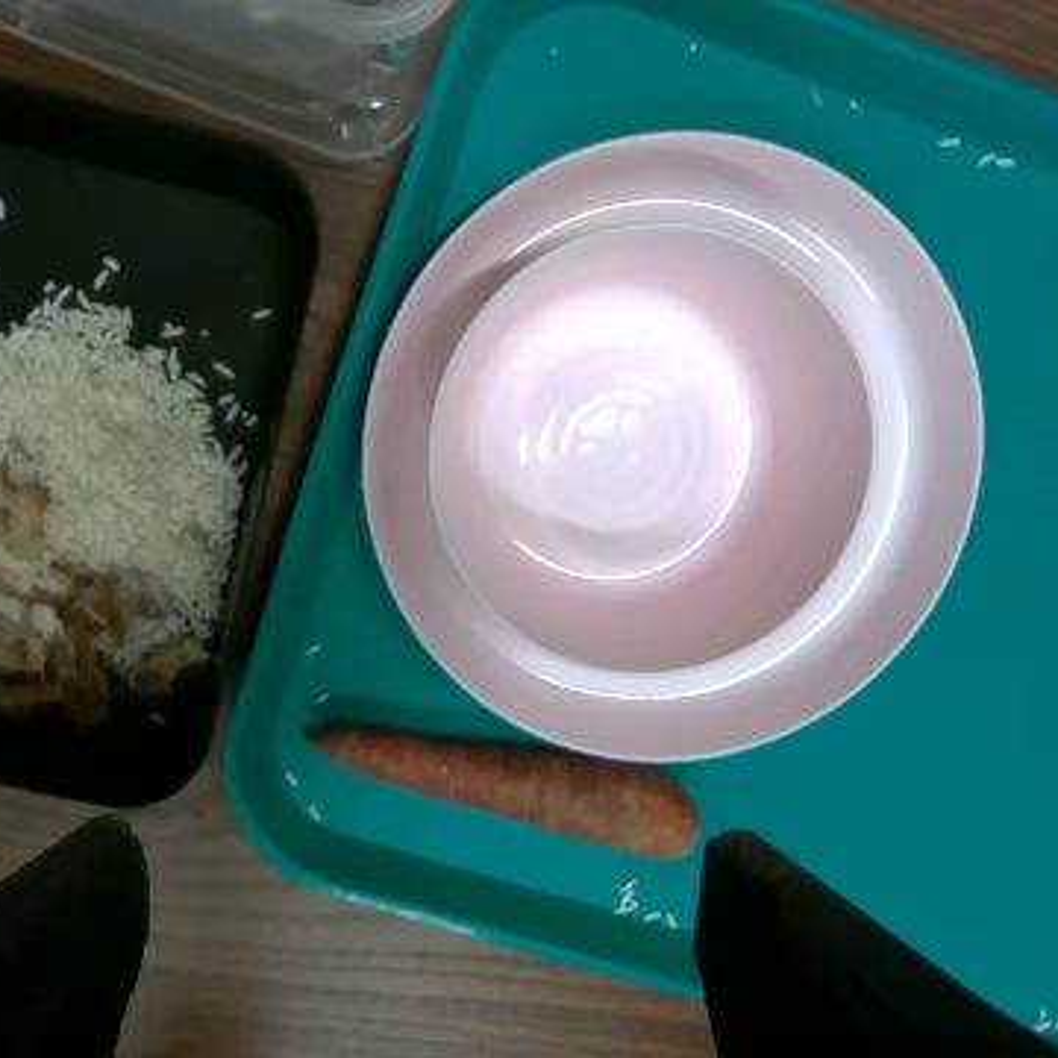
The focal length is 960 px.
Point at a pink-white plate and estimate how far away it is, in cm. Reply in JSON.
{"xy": [747, 650], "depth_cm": 30.2}
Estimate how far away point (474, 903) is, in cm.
31.8
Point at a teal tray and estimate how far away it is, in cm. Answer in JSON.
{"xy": [988, 797], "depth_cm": 32.8}
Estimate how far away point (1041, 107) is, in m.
0.28
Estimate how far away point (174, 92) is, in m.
0.27
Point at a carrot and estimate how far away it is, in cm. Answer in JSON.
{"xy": [603, 803], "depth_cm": 29.4}
